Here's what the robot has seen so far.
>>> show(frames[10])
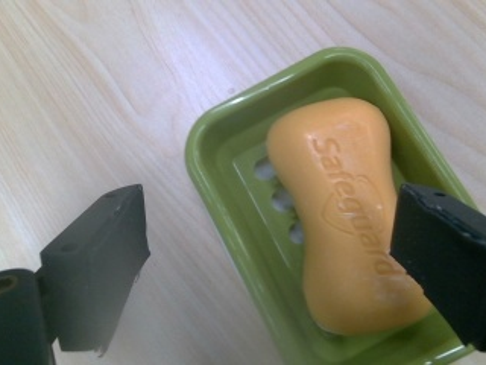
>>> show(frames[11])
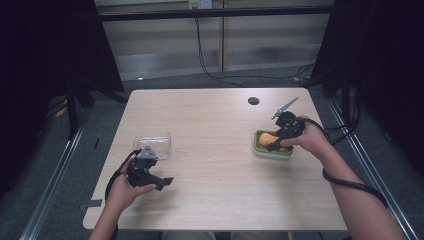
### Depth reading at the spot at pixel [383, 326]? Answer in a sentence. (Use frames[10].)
The distance from the camera to the spot at pixel [383, 326] is 0.121 m.

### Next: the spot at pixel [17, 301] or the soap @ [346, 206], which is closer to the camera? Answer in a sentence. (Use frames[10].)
Looking at the spot at pixel [17, 301] and the soap @ [346, 206], the camera sits closer to the spot at pixel [17, 301].

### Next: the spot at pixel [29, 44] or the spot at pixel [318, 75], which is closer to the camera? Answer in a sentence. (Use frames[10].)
Between the spot at pixel [29, 44] and the spot at pixel [318, 75], the one closer to the camera is the spot at pixel [318, 75].

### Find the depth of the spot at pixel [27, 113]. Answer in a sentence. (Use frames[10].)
The spot at pixel [27, 113] is at a depth of 0.189 m.

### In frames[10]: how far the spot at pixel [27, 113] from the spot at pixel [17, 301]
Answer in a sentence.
The real-world distance between the spot at pixel [27, 113] and the spot at pixel [17, 301] is approximately 0.169 m.

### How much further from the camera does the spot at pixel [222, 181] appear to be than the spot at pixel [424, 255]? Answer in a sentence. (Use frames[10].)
The difference in camera distance, the spot at pixel [222, 181] minus the spot at pixel [424, 255], is 0.067 m.

